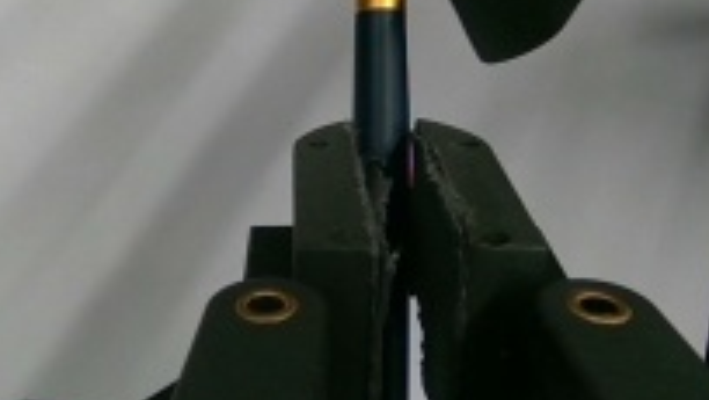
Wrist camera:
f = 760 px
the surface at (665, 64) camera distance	12.4 in
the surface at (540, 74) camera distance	11.8 in
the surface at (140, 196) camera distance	9.7 in
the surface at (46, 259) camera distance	9.1 in
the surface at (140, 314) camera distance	9.0 in
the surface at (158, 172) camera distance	9.9 in
